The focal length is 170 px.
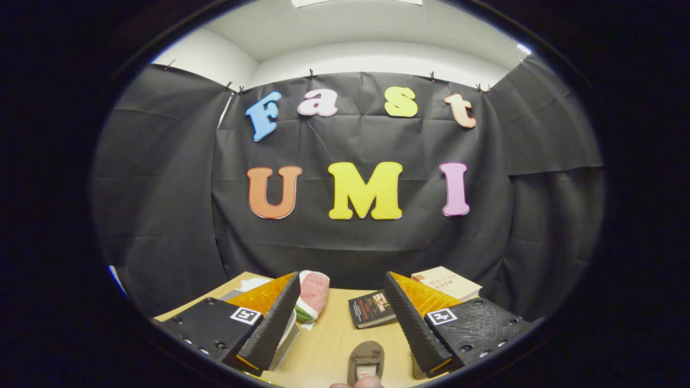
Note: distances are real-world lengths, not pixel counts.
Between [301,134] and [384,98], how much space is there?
522 millimetres

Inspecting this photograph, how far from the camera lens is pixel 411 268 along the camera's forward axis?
782 mm

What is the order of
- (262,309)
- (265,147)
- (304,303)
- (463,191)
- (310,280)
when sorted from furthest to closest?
1. (265,147)
2. (463,191)
3. (310,280)
4. (304,303)
5. (262,309)

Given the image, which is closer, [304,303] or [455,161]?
[304,303]

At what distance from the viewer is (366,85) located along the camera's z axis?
2.686 ft

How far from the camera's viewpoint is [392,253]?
790mm

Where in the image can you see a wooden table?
(329, 339)

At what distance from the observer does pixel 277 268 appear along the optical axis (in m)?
0.822

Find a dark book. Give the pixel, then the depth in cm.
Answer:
(371, 307), 46.9 cm

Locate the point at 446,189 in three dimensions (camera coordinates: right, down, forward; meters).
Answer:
(0.485, -0.038, 0.777)

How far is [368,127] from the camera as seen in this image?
821mm

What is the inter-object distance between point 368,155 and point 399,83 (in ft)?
1.963

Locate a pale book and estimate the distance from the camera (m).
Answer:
[447, 282], 0.472 m

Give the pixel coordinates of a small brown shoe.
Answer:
(365, 362)

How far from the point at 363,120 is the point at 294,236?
768 millimetres

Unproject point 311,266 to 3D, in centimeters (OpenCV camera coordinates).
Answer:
(-20.0, 41.6, 81.9)

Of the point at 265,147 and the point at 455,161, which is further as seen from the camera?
the point at 265,147

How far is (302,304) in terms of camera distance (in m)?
0.432

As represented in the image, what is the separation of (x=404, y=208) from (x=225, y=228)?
1.029 metres

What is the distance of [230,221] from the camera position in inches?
32.27

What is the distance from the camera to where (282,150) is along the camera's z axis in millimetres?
871
